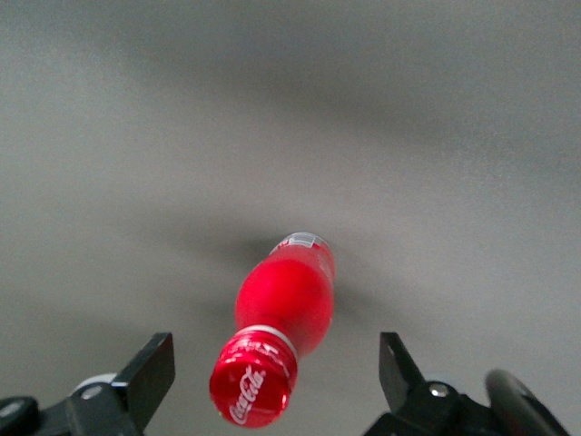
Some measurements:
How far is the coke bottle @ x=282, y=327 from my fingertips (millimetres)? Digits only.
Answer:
22
